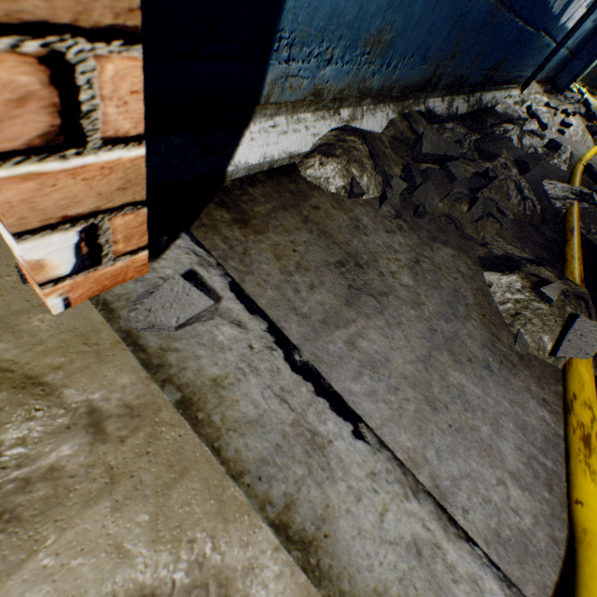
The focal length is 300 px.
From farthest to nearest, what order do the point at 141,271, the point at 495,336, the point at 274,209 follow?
1. the point at 495,336
2. the point at 274,209
3. the point at 141,271

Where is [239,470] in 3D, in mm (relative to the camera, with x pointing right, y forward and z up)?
(-100, 501, -289)

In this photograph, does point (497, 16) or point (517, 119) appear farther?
point (517, 119)

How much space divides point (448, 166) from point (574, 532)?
1.35 m

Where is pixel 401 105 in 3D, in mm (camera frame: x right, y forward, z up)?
(560, 1621, 1046)

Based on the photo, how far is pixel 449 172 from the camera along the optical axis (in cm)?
136

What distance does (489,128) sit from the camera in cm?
264

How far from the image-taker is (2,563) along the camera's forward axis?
1.19ft

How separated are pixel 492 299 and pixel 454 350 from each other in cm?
38

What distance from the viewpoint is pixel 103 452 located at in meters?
0.45

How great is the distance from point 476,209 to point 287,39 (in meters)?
1.03

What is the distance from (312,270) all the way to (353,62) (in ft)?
2.76

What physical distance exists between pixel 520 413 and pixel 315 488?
2.27 feet

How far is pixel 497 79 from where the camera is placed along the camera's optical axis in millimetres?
2801

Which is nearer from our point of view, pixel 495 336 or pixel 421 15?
pixel 495 336

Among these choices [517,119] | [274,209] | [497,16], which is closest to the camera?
[274,209]

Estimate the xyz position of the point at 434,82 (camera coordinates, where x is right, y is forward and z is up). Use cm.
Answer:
(81, 178, 129)

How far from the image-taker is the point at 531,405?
896 mm

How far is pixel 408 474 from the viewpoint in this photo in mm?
620

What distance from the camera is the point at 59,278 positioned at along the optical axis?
0.48m

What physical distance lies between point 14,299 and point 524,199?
2273mm

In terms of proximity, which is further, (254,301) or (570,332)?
(570,332)

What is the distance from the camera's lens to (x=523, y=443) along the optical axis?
0.80 m
